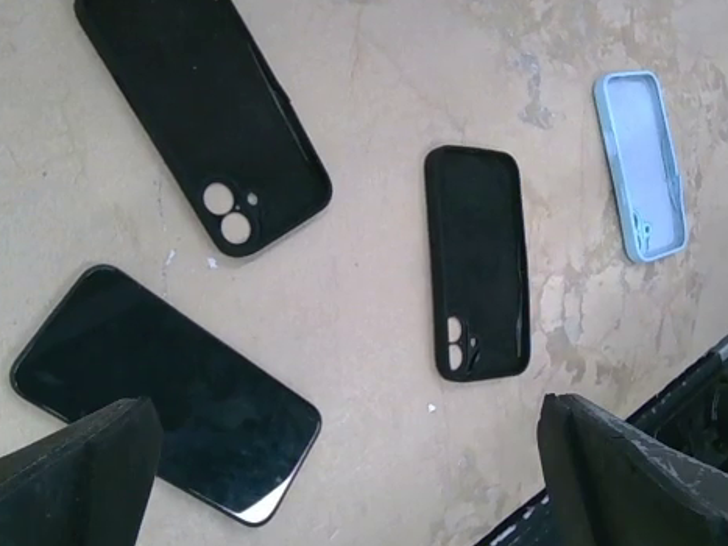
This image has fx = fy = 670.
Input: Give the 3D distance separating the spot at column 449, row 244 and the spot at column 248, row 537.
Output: Approx. 212 mm
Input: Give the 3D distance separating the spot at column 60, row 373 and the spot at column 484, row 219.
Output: Approx. 273 mm
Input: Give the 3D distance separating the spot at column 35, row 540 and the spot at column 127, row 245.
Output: Approx. 246 mm
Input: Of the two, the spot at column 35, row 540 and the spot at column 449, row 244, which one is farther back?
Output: The spot at column 449, row 244
